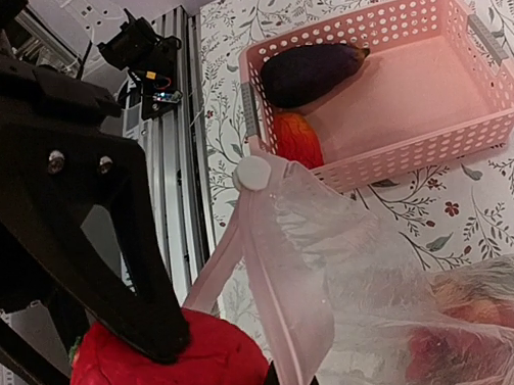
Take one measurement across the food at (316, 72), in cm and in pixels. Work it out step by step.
True span ≈ 6.3 cm
Edges: (306, 46), (325, 93)
Span in pixels = √((325 - 306)² + (93 - 46)²) = 51 px
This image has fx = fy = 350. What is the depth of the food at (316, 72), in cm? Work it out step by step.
Distance from the camera = focal length × true span / span in pixels = 350 × 6.3 / 51 = 43.2 cm
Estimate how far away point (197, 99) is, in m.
0.533
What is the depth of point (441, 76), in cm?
40.8
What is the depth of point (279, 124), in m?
0.408
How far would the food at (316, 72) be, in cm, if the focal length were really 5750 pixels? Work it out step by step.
Distance from the camera = focal length × true span / span in pixels = 5750 × 6.3 / 51 = 710.3 cm
